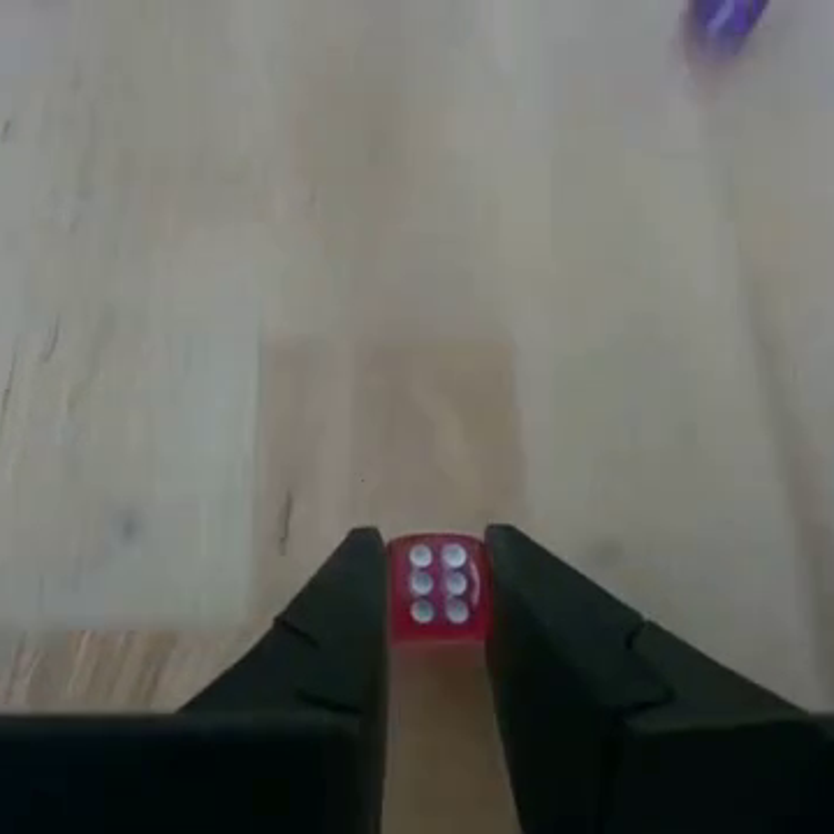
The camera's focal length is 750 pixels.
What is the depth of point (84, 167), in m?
0.140
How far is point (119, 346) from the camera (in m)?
0.128
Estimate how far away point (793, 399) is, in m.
0.129
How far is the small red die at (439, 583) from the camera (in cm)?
9.8
